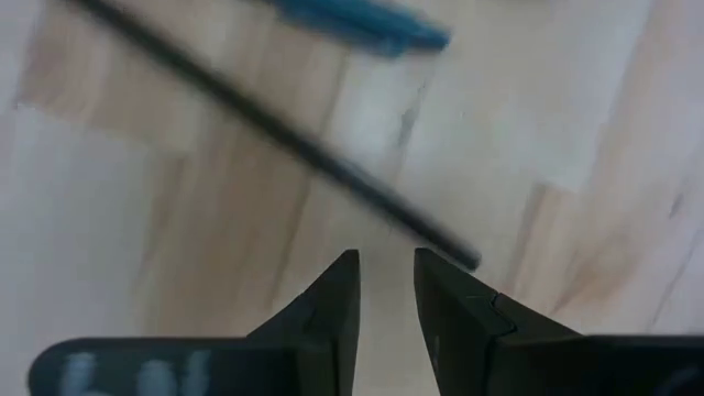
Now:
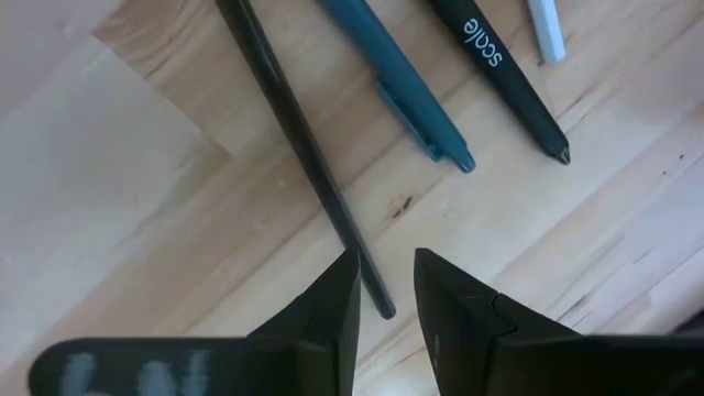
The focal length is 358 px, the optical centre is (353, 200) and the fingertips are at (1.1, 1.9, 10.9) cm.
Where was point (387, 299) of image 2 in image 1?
[461, 246]
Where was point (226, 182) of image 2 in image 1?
[197, 183]
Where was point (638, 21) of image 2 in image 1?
out of view
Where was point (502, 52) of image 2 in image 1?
out of view
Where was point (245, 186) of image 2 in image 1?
[219, 178]
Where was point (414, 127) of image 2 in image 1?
[355, 27]
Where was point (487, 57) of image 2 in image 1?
out of view
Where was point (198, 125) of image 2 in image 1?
[143, 141]
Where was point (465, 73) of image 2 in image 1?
out of view
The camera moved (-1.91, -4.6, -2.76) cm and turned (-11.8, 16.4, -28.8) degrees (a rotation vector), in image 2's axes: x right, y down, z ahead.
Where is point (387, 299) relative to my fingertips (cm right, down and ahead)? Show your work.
Match in image 1: (461, 246)
Lens distortion: small
Without the rotation = (461, 246) rotated by (11.8, -16.4, 28.8) degrees = (343, 193)
Parallax in y = 193 - 299 = -106 px
Pixels from centre = 193 - 200 = -7 px
Depth = (focal length * move down - pixels from centre * move ahead) / parallax = (358 * (-4.6) - (-7) * (-2.76)) / (-106) = (-1646.8 - 19.32) / (-106) = -1666.12 / (-106) = 15.7 cm
Right of the camera = (x - centre x) * depth / focal length = (387 - 353) * 15.7 / 358 = 1.5 cm
Down from the camera = (y - centre y) * depth / focal length = (299 - 200) * 15.7 / 358 = 4.3 cm
From the fingertips = (right, down, depth) - fingertips = (1.5, 4.3, 15.7) - (1.1, 1.9, 10.9) = (0.4, 2.4, 4.8) cm
If I closed now, would that point be between the fingertips? no
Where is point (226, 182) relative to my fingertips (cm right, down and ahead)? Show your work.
Match in image 1: (197, 183)
Lens distortion: small
Without the rotation = (197, 183) rotated by (11.8, -16.4, 28.8) degrees = (101, -24)
Parallax in y = -24 - 182 = -206 px
Pixels from centre = -24 - 200 = -224 px
Depth = (focal length * move down - pixels from centre * move ahead) / parallax = (358 * (-4.6) - (-224) * (-2.76)) / (-206) = (-1646.8 - 618.24) / (-206) = -2265.04 / (-206) = 11.0 cm
Right of the camera = (x - centre x) * depth / focal length = (226 - 353) * 11.0 / 358 = -3.9 cm
Down from the camera = (y - centre y) * depth / focal length = (182 - 200) * 11.0 / 358 = -0.6 cm
From the fingertips = (right, down, depth) - fingertips = (-3.9, -0.6, 11.0) - (1.1, 1.9, 10.9) = (-5.0, -2.5, 0.1) cm
If I closed now, would that point be between the fingertips? no
